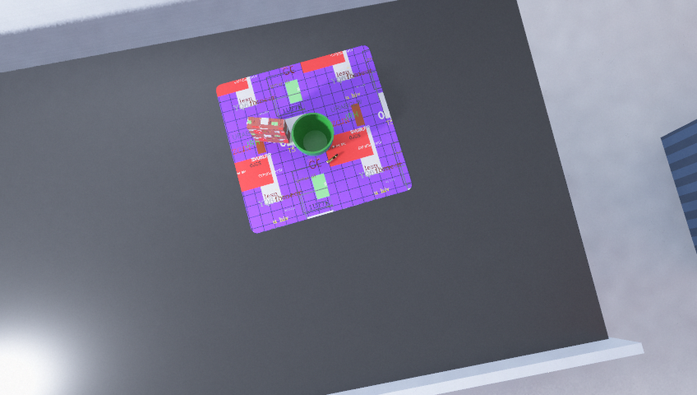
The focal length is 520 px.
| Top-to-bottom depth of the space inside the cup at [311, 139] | 68 mm |
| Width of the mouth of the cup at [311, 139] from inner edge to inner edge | 85 mm |
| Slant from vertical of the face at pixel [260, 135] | 0° |
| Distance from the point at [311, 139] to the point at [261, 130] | 132 mm |
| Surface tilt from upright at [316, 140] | 90° |
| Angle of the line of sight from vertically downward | 10° |
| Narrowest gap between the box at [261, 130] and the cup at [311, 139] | 12 mm |
